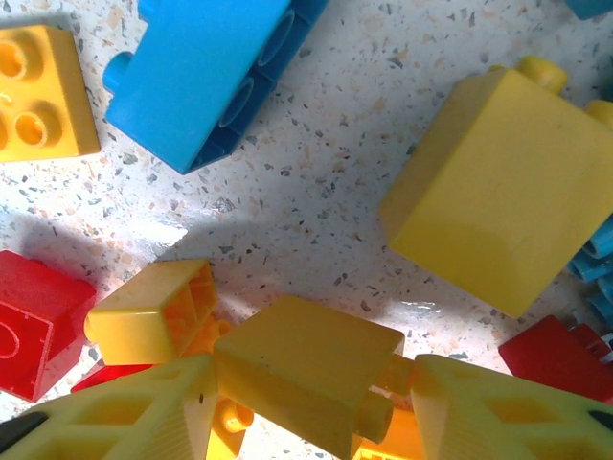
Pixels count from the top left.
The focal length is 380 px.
What is the full left/right, up/down, forward/back move of the jaws toward the big blue brick at pixel (209, 59)?
[A] left 19 millimetres, up 71 millimetres, forward 7 millimetres
[B] left 19 millimetres, down 71 millimetres, forward 7 millimetres
Answer: A
To point the jaws dead-on at the yellow lego at pixel (490, 206), how much should they move horizontally and vertically in the gripper frame?
[A] right 33 millimetres, up 46 millimetres
[B] left 33 millimetres, down 46 millimetres
[C] left 33 millimetres, up 46 millimetres
[D] right 33 millimetres, down 46 millimetres
Answer: A
Distance and direction, both horizontal and vertical, from the gripper's aim to the yellow brick at pixel (147, 321)?
[A] left 39 millimetres, up 15 millimetres
[B] right 39 millimetres, up 15 millimetres
Answer: A
